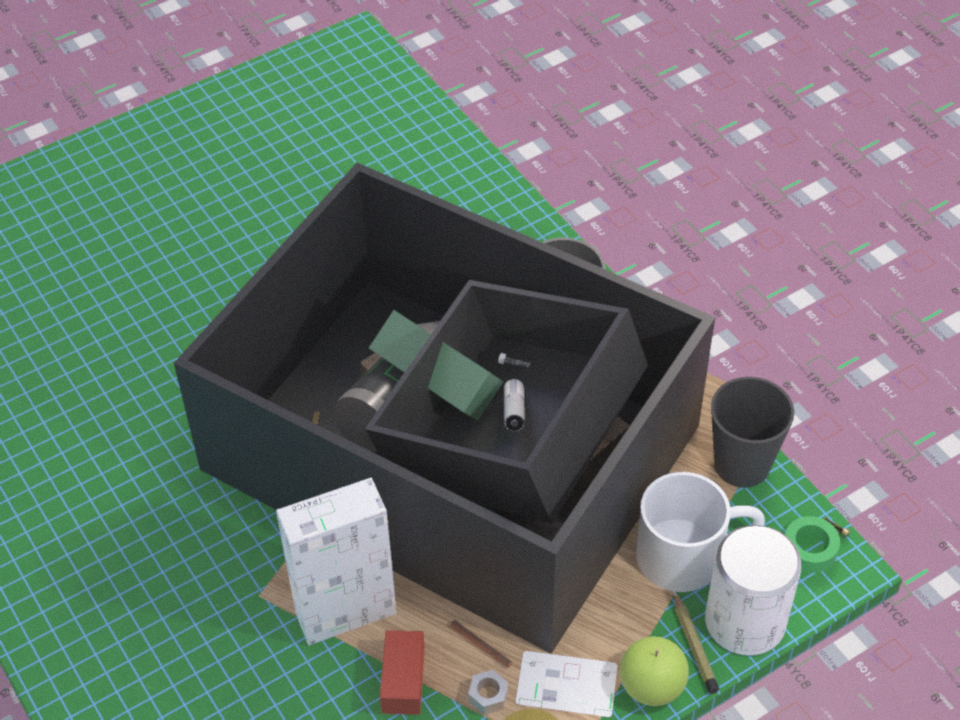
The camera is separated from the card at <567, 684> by 1.51m.
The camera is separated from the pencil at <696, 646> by 1.53m.
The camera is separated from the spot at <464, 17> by 3.40m.
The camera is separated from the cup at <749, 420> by 1.65m.
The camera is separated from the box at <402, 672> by 1.49m.
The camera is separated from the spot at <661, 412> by 1.53m.
